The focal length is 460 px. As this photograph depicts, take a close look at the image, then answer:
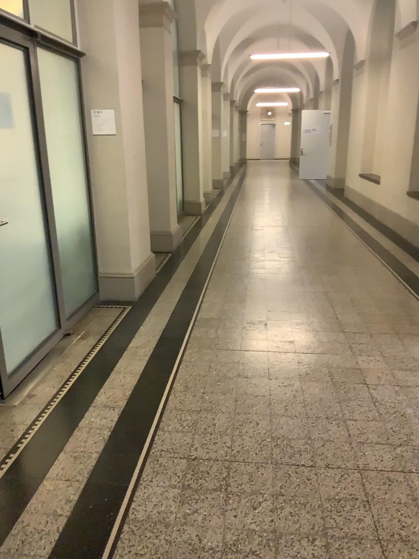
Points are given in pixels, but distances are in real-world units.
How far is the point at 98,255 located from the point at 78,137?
3.62ft

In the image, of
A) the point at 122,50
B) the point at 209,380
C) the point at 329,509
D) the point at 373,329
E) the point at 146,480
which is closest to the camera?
the point at 329,509

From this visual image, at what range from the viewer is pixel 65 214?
12.4 ft

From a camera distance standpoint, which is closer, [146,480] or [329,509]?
[329,509]

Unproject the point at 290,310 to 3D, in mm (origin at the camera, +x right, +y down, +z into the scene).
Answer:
(726, 326, 4121)

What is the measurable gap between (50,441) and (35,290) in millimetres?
1154

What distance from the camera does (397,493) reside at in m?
2.02

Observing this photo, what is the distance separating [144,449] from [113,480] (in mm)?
236

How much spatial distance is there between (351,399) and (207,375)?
0.91 m

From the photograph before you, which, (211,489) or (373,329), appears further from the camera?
(373,329)

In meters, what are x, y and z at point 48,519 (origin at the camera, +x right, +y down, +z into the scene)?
(-0.65, 1.00, 1.89)

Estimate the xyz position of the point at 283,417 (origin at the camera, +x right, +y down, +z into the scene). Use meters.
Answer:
(0.42, 0.80, 2.57)

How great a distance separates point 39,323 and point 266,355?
162 cm

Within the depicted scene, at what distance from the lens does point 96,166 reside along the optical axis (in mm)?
4207

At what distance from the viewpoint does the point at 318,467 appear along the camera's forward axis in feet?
7.12

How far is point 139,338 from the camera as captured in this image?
362 centimetres

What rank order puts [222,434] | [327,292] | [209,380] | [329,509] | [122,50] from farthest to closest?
1. [327,292]
2. [122,50]
3. [209,380]
4. [222,434]
5. [329,509]

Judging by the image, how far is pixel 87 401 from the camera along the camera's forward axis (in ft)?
8.99

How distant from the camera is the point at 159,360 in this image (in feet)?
10.7

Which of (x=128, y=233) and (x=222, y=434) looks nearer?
(x=222, y=434)

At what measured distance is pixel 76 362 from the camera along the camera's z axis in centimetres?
322

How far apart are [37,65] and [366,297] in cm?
338

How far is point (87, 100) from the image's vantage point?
4.06m
